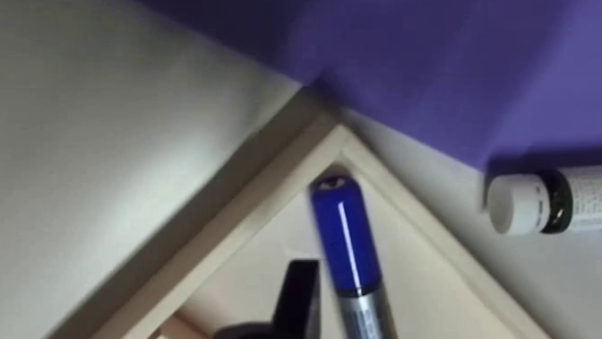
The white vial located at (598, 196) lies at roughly 22.1 cm from the camera.
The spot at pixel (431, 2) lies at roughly 21.8 cm from the camera.
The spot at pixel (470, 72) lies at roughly 22.7 cm from the camera.
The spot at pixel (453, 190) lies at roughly 23.8 cm from the camera.
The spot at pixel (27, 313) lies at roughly 22.2 cm from the camera.
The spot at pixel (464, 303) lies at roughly 24.8 cm from the camera.
